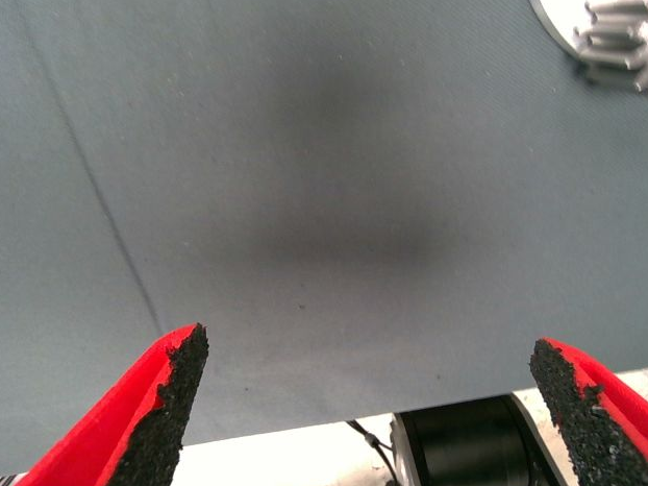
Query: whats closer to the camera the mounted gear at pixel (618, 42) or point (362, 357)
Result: The mounted gear at pixel (618, 42)
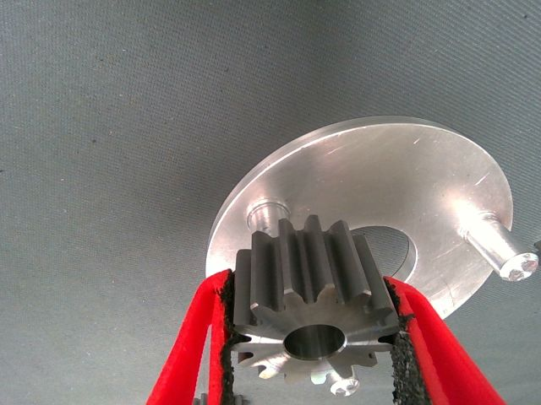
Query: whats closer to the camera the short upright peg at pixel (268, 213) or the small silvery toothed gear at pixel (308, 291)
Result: The small silvery toothed gear
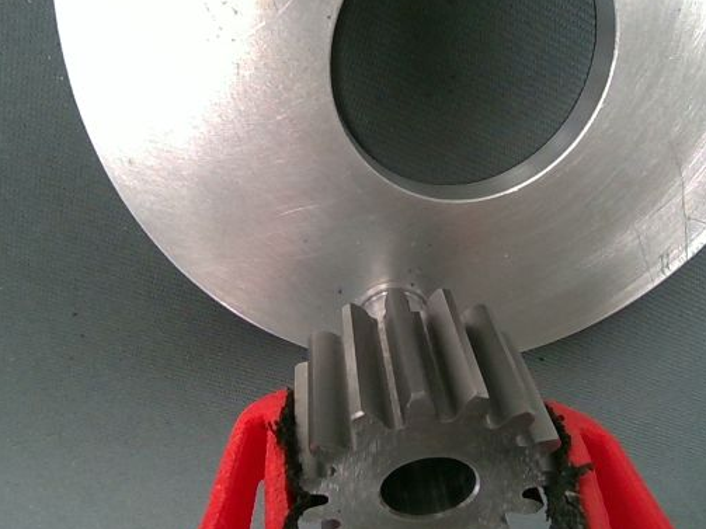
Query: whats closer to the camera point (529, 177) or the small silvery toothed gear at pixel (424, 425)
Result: The small silvery toothed gear at pixel (424, 425)
